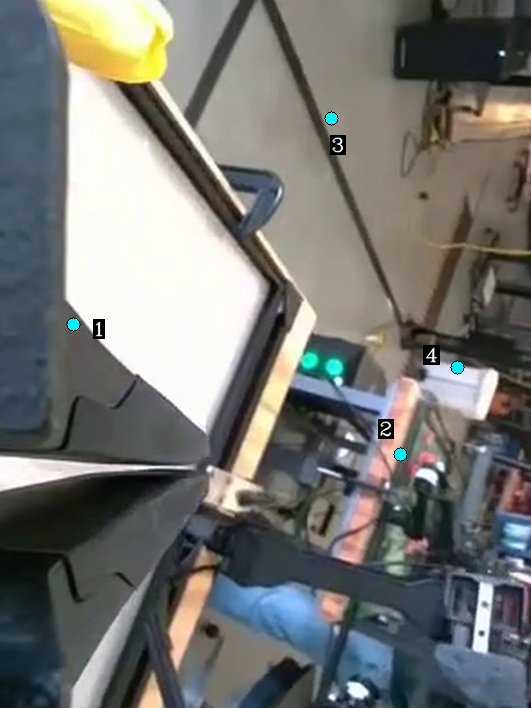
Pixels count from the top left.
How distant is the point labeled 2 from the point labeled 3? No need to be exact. My estimate is 167 centimeters.
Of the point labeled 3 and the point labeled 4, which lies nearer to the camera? The closer one is the point labeled 3.
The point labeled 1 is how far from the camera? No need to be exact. Looks like 6 centimeters.
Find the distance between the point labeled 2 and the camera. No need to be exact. The camera is 181 centimeters from the point labeled 2.
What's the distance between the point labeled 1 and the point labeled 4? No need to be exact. Close to 479 centimeters.
